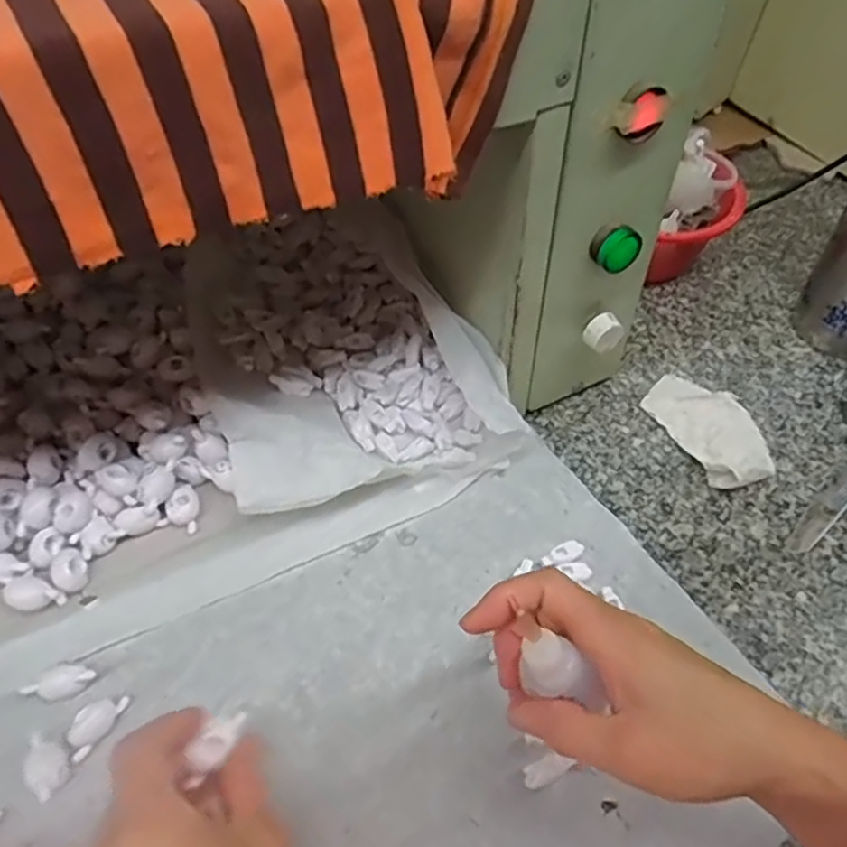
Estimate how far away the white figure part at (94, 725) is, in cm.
34.4
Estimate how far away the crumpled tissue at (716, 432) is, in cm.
50.1
